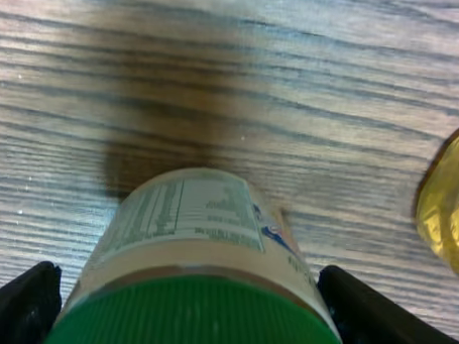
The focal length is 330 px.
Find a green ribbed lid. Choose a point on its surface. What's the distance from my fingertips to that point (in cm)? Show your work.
Where the fingertips would meet: at (197, 281), depth ≈ 9.5 cm
Green ribbed lid: at (184, 309), depth ≈ 6.0 cm
Forward = object depth − fingertip depth = 6.0 − 9.5 = -3.5 cm
Right of the fingertips ≈ -0.2 cm
Down from the fingertips ≈ -0.8 cm
Distance = √(forward² + right² + down²) = √((-3.5)² + (-0.2)² + (-0.8)²) = 3.6 cm
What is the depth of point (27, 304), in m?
0.077
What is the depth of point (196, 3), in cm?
10.0
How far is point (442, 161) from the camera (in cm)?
10.8
